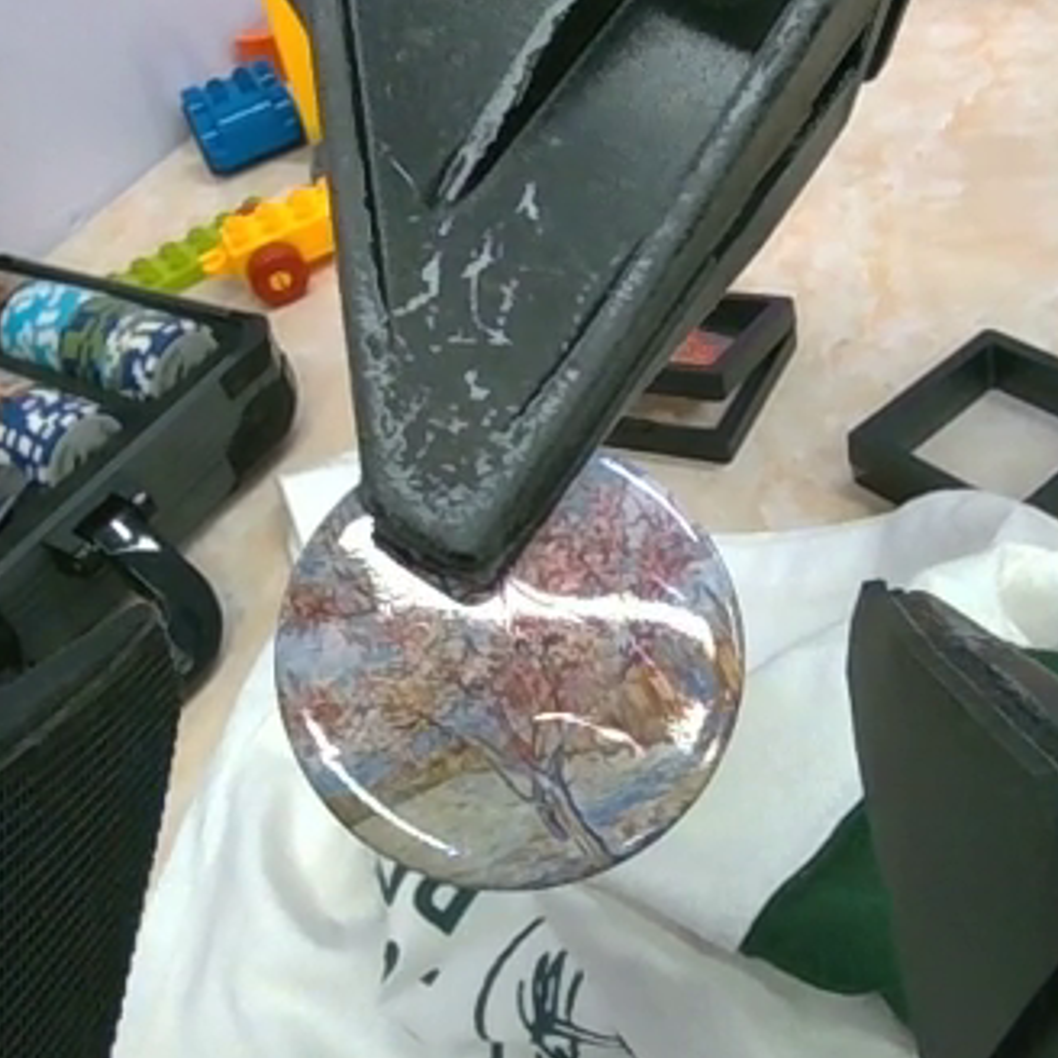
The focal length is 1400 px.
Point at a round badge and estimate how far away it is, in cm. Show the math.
Position in the image: (511, 720)
Edge pixels: (280, 718), (739, 647)
Apparent size = sqrt((739 - 280)^2 + (718 - 647)^2) = 464 px
Actual size: about 4.3 cm
Depth = focal length * actual size / apparent size = 1400 * 4.3 / 464 = 13.0 cm
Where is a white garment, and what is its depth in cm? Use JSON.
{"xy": [417, 1053], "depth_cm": 33.9}
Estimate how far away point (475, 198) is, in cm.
13.8
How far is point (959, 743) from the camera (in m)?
0.115
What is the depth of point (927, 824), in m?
0.124
